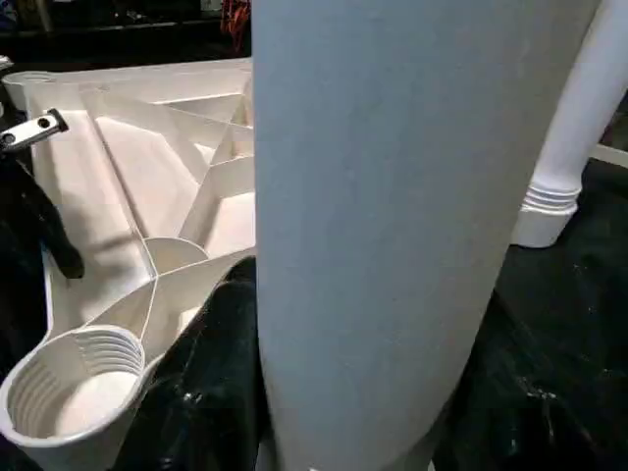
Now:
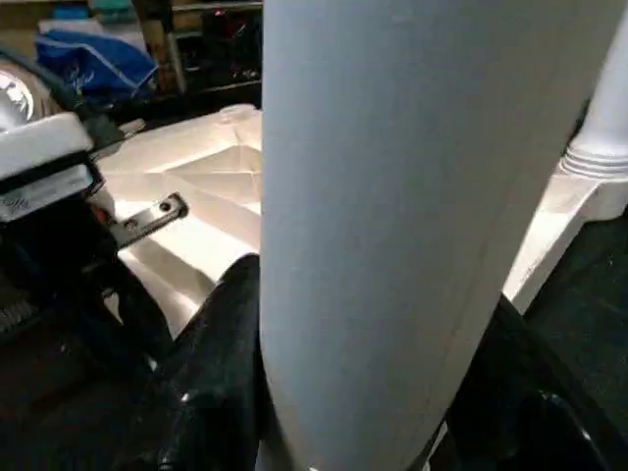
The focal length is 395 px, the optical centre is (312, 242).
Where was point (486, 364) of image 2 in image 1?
on the gripper
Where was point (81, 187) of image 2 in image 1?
out of view
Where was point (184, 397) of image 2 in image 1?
on the gripper
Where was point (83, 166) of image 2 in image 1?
out of view
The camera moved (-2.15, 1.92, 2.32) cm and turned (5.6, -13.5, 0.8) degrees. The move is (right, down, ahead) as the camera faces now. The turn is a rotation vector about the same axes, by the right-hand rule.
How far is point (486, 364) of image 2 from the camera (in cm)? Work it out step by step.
Match in image 1: it moves with the camera, so can't triangulate
Depth ≈ 6.5 cm
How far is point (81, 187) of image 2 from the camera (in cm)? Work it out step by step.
Match in image 1: out of view, so can't triangulate
Depth ≈ 14.4 cm
